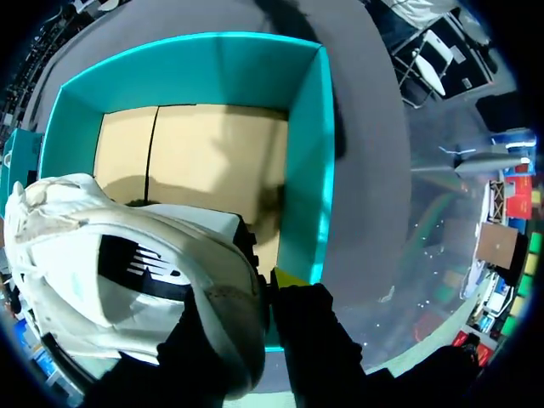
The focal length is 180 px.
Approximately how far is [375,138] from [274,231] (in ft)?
0.828

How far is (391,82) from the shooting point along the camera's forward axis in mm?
278

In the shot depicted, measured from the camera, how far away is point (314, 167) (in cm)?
14.8

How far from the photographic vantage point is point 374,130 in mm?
276

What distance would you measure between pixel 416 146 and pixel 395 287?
0.331 m

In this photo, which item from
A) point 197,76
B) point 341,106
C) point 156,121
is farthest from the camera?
point 341,106

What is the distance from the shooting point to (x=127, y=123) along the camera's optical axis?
224mm

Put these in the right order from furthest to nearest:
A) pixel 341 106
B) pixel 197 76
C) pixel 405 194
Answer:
1. pixel 405 194
2. pixel 341 106
3. pixel 197 76

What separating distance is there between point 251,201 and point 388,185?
256 millimetres

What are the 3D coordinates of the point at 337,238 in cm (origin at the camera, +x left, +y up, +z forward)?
(-11.8, -5.8, 27.8)

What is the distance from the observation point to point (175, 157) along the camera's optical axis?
0.241 metres

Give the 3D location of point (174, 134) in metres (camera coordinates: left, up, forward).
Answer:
(0.142, 0.107, 0.239)

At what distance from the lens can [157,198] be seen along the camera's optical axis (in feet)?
0.792

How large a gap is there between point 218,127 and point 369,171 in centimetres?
26.3

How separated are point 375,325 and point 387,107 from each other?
508 mm

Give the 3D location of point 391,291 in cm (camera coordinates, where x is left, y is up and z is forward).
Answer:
(-28.8, -20.2, 30.3)

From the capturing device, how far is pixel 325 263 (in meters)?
0.278

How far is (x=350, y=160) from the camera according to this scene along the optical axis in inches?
10.75

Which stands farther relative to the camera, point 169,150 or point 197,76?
point 169,150

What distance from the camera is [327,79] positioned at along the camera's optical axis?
4.91 inches

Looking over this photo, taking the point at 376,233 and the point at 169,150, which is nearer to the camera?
the point at 169,150

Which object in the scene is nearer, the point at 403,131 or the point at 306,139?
the point at 306,139

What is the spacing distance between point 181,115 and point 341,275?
15.04 inches
